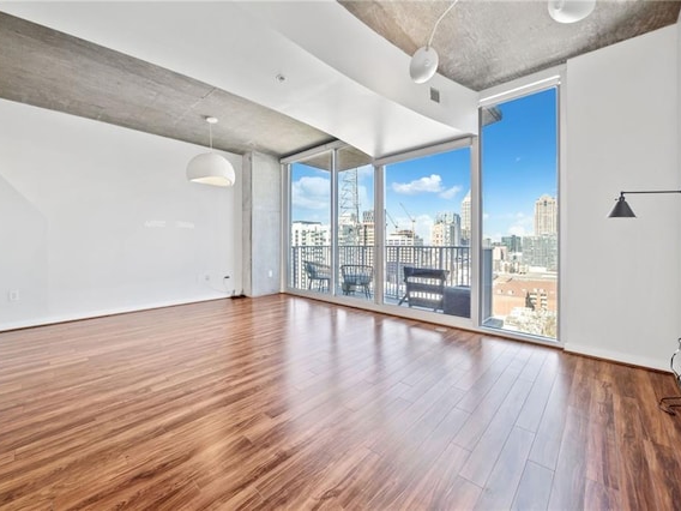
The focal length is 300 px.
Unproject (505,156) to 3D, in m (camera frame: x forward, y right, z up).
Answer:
(3.59, 1.94, 1.17)

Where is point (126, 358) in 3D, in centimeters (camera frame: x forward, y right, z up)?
(273, -205, -98)

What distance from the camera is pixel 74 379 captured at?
2283 mm

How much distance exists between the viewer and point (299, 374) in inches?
95.8

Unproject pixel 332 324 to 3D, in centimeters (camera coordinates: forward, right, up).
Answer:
(397, -12, -93)

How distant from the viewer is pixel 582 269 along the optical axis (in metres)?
2.99

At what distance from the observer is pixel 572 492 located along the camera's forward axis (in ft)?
4.41

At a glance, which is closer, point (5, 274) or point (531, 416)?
point (531, 416)

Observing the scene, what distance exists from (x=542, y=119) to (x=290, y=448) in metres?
3.98

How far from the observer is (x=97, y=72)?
2.96 metres

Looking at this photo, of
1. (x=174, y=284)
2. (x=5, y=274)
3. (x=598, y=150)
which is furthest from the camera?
(x=174, y=284)

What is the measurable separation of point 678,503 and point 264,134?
17.8ft

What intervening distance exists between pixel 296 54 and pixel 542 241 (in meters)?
3.09

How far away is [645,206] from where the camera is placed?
2.69m

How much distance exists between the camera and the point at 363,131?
360 cm

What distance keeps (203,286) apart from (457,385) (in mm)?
4732

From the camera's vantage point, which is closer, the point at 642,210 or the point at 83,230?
the point at 642,210

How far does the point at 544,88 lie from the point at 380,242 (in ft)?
8.78

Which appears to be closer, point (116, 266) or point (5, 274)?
point (5, 274)

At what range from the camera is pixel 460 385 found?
2.30 m

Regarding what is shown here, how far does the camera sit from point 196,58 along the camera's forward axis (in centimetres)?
221

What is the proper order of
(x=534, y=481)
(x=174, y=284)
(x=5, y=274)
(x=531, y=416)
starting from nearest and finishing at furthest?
(x=534, y=481), (x=531, y=416), (x=5, y=274), (x=174, y=284)

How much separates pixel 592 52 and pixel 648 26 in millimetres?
358
